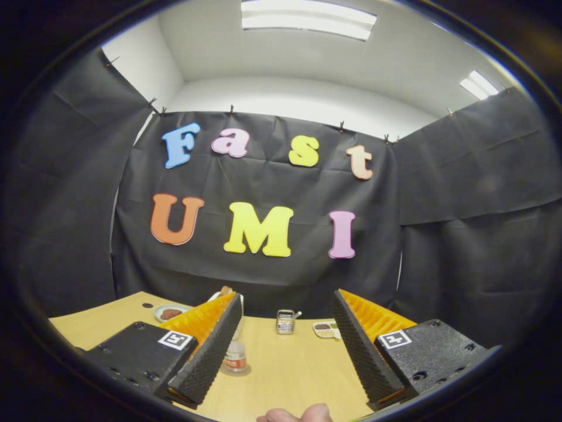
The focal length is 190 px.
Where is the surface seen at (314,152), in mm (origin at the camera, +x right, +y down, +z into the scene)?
(217, -438, 1188)

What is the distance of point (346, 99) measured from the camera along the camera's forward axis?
154.5 cm

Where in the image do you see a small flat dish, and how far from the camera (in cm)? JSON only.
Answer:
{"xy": [324, 330], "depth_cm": 66.8}

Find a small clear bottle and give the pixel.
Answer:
(235, 356)

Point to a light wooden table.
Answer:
(287, 374)

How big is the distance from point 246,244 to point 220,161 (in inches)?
23.33

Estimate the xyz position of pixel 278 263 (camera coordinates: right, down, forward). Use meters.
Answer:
(-0.015, 0.307, 0.951)

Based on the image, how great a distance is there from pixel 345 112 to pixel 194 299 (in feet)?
6.509

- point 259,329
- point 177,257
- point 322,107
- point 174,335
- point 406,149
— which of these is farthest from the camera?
point 322,107

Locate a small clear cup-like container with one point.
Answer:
(285,322)

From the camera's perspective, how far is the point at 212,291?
2.861 feet

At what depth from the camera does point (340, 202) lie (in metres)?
1.088

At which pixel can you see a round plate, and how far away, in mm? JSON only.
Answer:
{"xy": [170, 313], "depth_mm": 635}

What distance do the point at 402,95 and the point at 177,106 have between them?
248.6cm

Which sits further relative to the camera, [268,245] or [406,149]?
[406,149]

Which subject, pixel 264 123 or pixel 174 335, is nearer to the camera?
pixel 174 335

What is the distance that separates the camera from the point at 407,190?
1.068 m

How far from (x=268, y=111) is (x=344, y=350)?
1.813 m

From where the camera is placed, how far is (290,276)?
93.3cm

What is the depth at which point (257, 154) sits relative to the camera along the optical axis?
3.740 feet

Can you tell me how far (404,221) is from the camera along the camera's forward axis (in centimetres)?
105.1

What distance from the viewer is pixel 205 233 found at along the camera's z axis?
3.151 feet
